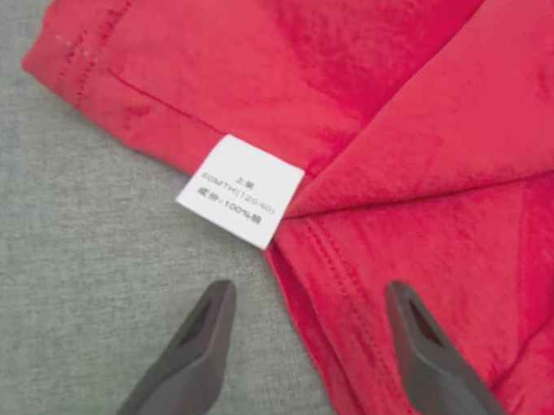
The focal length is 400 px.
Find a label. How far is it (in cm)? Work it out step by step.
Position in the image: (239, 190)
Edges: (199, 168), (284, 211)
Size in the image = sqrt((284 - 199)^2 + (211 - 168)^2) = 95 px
Real size: about 2.6 cm
Distance = focal length * real size / size in the image = 400 * 2.6 / 95 = 10.9 cm
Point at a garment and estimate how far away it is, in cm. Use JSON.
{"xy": [494, 188], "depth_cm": 13.5}
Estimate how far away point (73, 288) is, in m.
0.109
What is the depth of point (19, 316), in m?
0.105
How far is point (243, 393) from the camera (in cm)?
10.9
